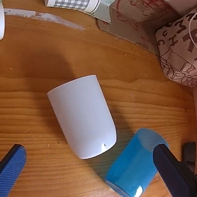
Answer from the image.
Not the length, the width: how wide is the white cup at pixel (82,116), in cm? 6.1 centimeters
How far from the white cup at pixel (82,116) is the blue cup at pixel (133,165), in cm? 10.1 centimeters
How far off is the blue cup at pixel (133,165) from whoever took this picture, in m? 0.187 meters
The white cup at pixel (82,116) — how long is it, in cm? 8.8 centimeters
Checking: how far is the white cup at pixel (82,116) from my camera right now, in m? 0.163 meters
